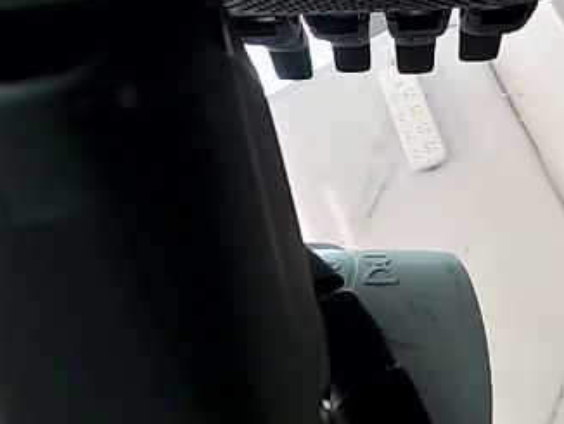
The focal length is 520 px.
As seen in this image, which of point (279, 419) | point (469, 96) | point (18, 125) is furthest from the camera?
point (469, 96)

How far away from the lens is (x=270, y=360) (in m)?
0.07

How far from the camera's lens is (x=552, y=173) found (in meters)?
0.80

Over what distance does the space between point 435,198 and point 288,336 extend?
35.13 inches

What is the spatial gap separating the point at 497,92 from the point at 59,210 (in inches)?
37.39

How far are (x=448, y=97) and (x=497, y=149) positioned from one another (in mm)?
139

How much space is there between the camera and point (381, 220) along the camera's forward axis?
3.172 ft

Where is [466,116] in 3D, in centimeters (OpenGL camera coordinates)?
(33.6, 17.2, -90.9)

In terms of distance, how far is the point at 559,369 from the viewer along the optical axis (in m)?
0.78

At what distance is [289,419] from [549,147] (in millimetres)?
796

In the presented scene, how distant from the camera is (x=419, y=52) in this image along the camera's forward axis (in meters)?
0.13

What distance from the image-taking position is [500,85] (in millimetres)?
878

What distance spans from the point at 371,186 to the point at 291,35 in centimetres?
89.2

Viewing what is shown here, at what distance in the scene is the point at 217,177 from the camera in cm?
5.7

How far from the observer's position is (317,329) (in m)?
0.08

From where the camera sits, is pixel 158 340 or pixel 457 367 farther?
pixel 457 367

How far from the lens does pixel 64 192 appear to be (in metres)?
0.05

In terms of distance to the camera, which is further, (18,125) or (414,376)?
(414,376)

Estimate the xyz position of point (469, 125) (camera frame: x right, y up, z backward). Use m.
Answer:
(0.339, 0.155, -0.903)

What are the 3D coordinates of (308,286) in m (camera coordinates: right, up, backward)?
(0.004, -0.010, -0.077)

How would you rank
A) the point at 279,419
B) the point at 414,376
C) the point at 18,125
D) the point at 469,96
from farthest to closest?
the point at 469,96, the point at 414,376, the point at 279,419, the point at 18,125

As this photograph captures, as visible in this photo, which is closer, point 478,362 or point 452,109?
point 478,362

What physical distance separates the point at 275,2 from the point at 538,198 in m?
0.86
